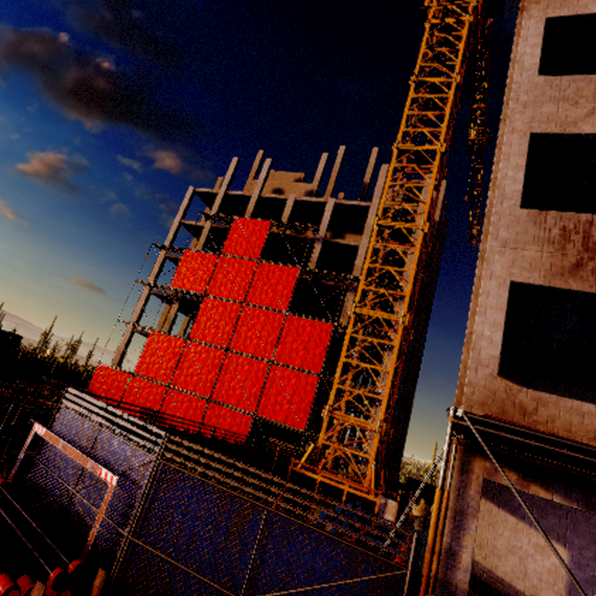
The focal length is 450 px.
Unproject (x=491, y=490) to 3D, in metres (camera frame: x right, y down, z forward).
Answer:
(6.19, 6.12, 15.99)

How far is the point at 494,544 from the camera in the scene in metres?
15.5

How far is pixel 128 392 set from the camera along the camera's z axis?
1496 inches

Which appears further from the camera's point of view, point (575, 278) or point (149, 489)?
point (575, 278)

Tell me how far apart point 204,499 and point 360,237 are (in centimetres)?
3827

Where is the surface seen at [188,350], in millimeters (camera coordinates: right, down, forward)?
(-9173, 4201, 37682)

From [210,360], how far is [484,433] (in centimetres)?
3074

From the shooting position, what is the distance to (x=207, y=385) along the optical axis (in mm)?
36065

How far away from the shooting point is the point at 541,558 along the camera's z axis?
15060 millimetres

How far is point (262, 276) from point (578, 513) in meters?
26.9

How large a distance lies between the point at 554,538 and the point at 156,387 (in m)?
29.5

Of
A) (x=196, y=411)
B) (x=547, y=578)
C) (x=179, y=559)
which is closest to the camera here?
(x=179, y=559)

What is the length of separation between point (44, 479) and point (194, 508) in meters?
4.20

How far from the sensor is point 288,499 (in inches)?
781

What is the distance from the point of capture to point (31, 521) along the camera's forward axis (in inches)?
312

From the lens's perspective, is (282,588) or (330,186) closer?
(282,588)

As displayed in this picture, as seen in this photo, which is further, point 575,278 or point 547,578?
point 547,578

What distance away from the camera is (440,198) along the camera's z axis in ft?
153

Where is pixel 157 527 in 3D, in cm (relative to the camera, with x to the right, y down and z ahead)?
(-216, 343, 715)

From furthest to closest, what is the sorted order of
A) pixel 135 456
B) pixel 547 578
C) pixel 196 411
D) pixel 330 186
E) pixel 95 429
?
pixel 330 186, pixel 196 411, pixel 547 578, pixel 95 429, pixel 135 456

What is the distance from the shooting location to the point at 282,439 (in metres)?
39.1

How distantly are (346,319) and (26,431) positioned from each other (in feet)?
74.9

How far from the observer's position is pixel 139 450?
25.6ft
